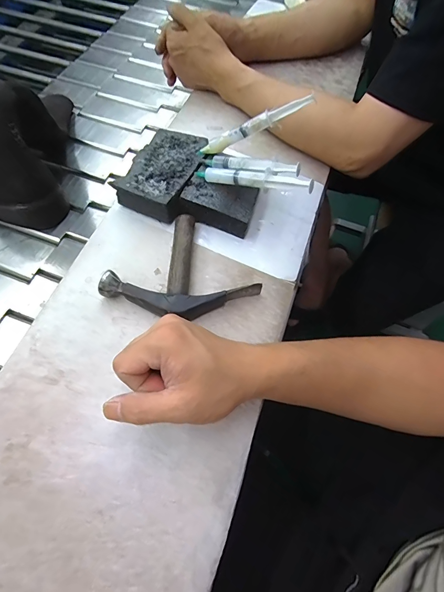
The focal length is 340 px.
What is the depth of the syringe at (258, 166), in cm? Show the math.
Opposite edges: (205, 159), (299, 170)
Real size ≈ 11.3 cm
Size in the image = √((299 − 205)² + (170 − 159)²) = 95 px
Distance = focal length × real size / size in the image = 340 × 11.3 / 95 = 40.4 cm
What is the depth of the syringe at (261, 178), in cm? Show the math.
Opposite edges: (196, 173), (313, 186)
Real size ≈ 13.6 cm
Size in the image = √((313 − 196)² + (186 − 173)²) = 118 px
Distance = focal length × real size / size in the image = 340 × 13.6 / 118 = 39.2 cm
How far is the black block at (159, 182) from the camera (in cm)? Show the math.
Opposite edges: (173, 131), (139, 213)
Real size ≈ 11.6 cm
Size in the image = √((173 − 139)² + (213 − 131)²) = 89 px
Distance = focal length × real size / size in the image = 340 × 11.6 / 89 = 44.3 cm
